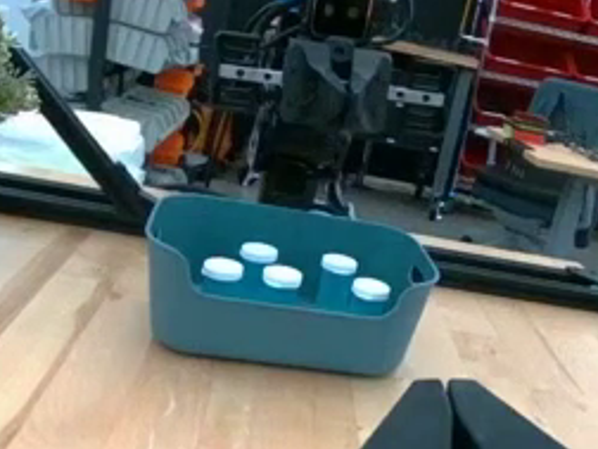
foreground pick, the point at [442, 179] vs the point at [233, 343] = point at [233, 343]
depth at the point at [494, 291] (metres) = 0.77
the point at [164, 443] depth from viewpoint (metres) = 0.42
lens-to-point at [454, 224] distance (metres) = 4.34
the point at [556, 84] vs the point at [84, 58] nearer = point at [84, 58]
